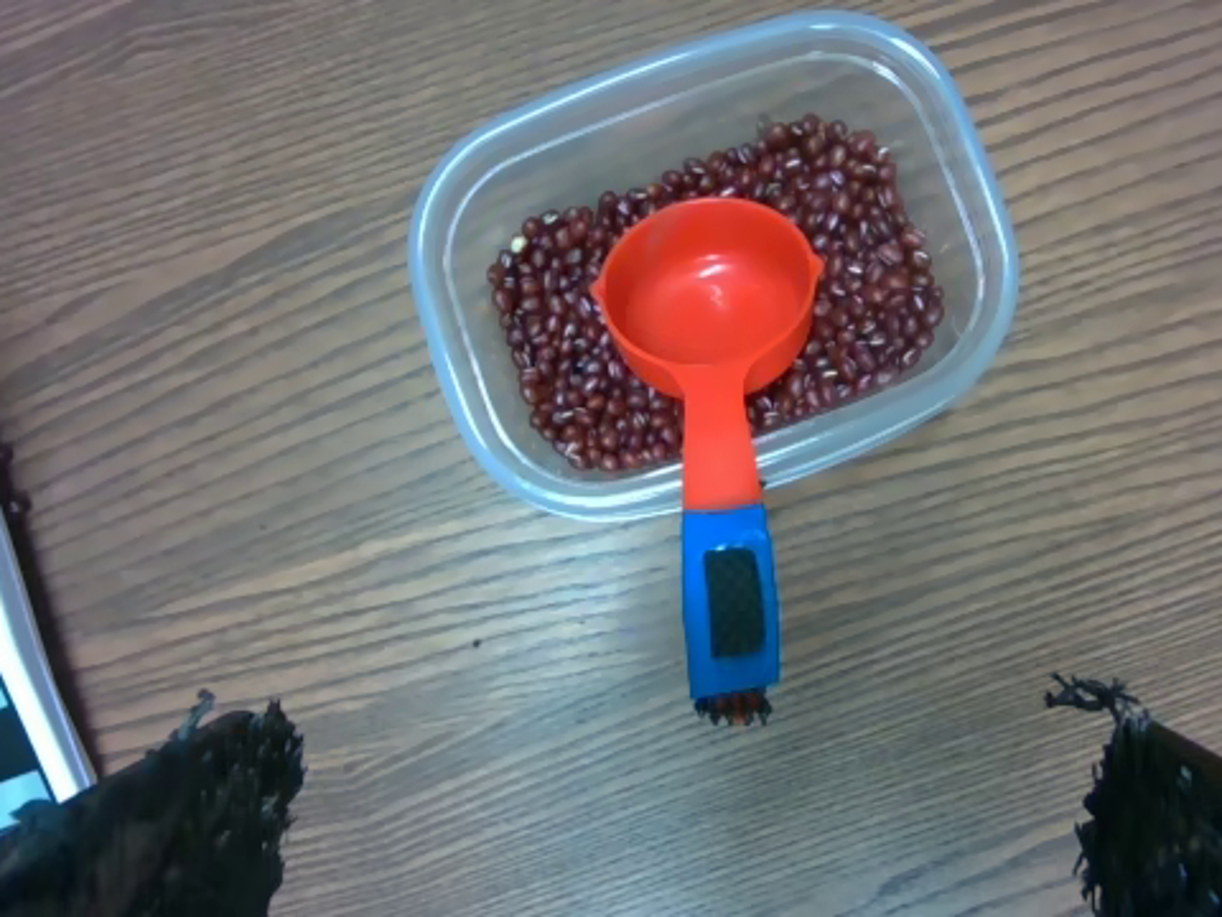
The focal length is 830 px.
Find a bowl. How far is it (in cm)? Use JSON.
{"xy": [599, 136], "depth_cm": 23.8}
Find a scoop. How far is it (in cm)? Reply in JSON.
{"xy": [701, 291], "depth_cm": 26.6}
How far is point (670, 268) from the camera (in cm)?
26.5
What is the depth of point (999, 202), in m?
0.221
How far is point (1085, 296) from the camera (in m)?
0.294
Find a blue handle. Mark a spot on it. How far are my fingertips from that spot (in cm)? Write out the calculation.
Where the fingertips would meet: at (701, 758), depth ≈ 9.5 cm
Blue handle: at (729, 574), depth ≈ 20.1 cm
Forward = object depth − fingertip depth = 20.1 − 9.5 = 10.6 cm
Right of the fingertips ≈ 0.6 cm
Down from the fingertips ≈ -0.6 cm
Straight-line distance = √(forward² + right² + down²) = √(10.6² + 0.6² + (-0.6)²) = 10.6 cm
